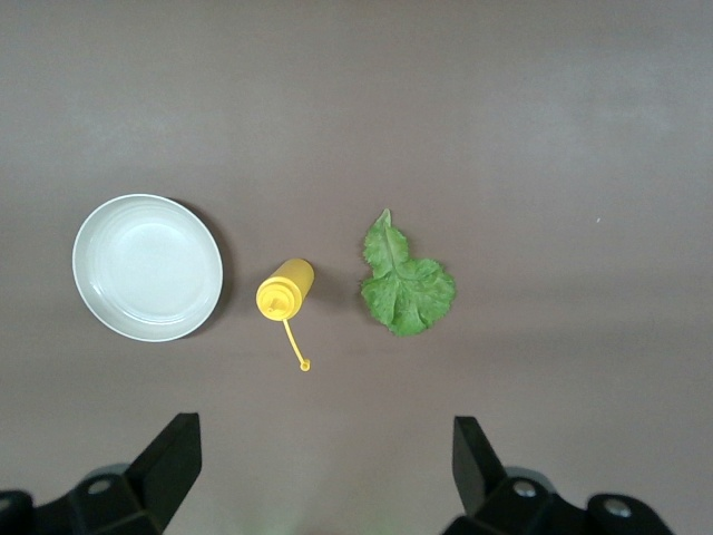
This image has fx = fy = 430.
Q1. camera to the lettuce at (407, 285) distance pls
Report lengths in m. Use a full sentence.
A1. Looking through the camera, the lettuce at (407, 285) is about 0.574 metres away.

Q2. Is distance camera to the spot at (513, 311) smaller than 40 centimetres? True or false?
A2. false

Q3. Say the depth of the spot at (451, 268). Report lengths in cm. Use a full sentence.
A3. The estimated depth of the spot at (451, 268) from the camera is 58.6 centimetres.

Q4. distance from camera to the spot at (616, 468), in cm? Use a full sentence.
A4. Relative to the camera, the spot at (616, 468) sits at a depth of 63.9 centimetres.

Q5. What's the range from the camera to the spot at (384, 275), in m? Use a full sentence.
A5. The spot at (384, 275) lies at roughly 0.572 metres from the camera.

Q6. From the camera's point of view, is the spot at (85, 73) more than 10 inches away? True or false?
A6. true

